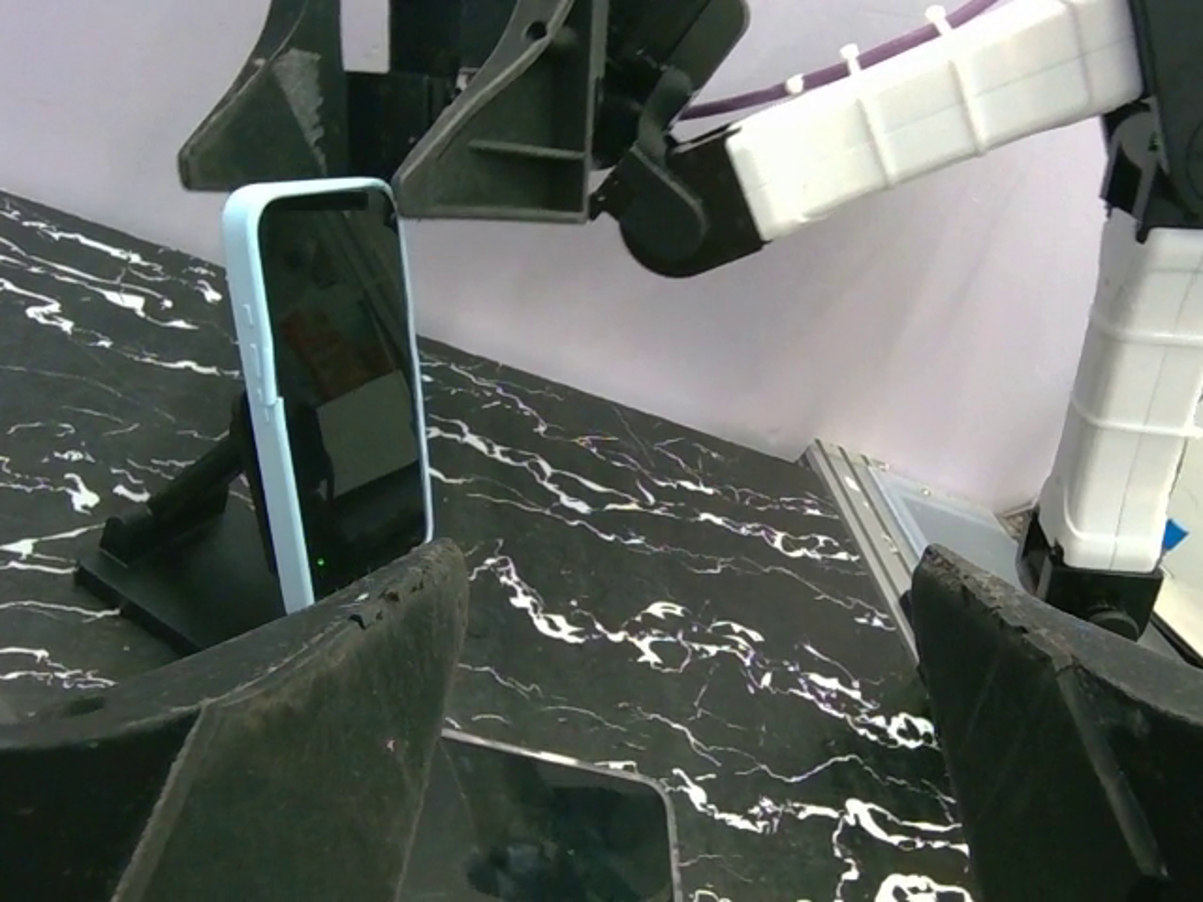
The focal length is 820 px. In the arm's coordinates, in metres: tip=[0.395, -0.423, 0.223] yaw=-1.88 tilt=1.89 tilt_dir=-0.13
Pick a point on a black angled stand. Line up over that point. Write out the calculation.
Black angled stand: pixel (179, 564)
Where the gripper would land: below the image
Error right in the image ~ -0.130 m
Error up in the image ~ 0.140 m
Image right, in the arm's axes = (cos(yaw), sin(yaw)) = (cos(-1.88), sin(-1.88)) = (-0.304, -0.953)
Image up, in the arm's axes = (-sin(yaw), cos(yaw)) = (0.953, -0.304)
Move = error right * image right + error up * image up = -0.130 * (-0.304, -0.953) + 0.140 * (0.953, -0.304) = (0.173, 0.081) m
Goal = tip + move = (0.395, -0.423) + (0.173, 0.081) = (0.568, -0.342) m
Distance to move = sqrt(0.173**2 + 0.081**2) = 0.191 m
Lined up before the move (within 0.02 m)? 0.191 >= 0.02, so no
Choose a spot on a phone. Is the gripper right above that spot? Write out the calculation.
Phone: pixel (318, 277)
Where the gripper would land: below the image
Error right in the image ~ -0.110 m
Error up in the image ~ 0.130 m
Image right, in the arm's axes = (cos(yaw), sin(yaw)) = (cos(-1.88), sin(-1.88)) = (-0.304, -0.953)
Image up, in the arm's axes = (-sin(yaw), cos(yaw)) = (0.953, -0.304)
Move = error right * image right + error up * image up = -0.110 * (-0.304, -0.953) + 0.130 * (0.953, -0.304) = (0.157, 0.065) m
Goal = tip + move = (0.395, -0.423) + (0.157, 0.065) = (0.552, -0.358) m
Distance to move = sqrt(0.157**2 + 0.065**2) = 0.170 m
Lined up (within 0.02 m)? 0.170 >= 0.02, so no
